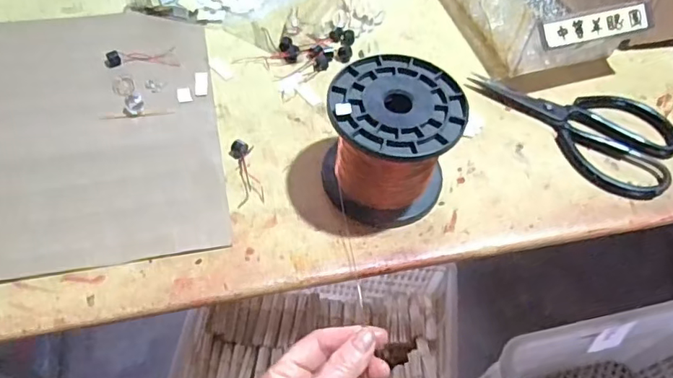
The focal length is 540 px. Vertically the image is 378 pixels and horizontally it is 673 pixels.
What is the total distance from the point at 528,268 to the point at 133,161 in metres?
1.016

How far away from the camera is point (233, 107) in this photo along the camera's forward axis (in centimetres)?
47.4

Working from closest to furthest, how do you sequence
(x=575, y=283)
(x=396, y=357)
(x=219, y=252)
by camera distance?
(x=219, y=252)
(x=396, y=357)
(x=575, y=283)

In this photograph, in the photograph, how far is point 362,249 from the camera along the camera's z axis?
0.398 metres

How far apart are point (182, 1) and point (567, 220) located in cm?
41.0

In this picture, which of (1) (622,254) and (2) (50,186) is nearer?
(2) (50,186)

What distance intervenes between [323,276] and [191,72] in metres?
0.236

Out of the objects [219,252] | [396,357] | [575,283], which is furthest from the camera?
[575,283]

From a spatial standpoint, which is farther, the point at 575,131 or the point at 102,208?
the point at 575,131

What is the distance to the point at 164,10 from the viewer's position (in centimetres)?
53.5

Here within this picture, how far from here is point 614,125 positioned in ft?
1.593

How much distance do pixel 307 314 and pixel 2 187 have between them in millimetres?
654

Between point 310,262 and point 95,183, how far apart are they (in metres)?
0.180

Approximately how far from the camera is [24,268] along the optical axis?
369mm

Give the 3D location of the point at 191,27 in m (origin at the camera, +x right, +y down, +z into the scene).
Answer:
(-0.142, -0.159, 0.527)

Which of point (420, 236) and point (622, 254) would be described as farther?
point (622, 254)

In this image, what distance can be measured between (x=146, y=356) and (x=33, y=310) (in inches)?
30.48

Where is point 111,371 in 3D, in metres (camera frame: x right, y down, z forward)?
(-0.437, 0.354, 1.041)

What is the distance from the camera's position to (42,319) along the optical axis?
0.353 m

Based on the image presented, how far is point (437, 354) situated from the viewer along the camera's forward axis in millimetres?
942

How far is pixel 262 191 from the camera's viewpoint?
42.3 centimetres

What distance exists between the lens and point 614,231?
0.429 m

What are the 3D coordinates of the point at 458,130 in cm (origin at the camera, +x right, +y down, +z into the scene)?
(8.3, -3.9, 36.3)
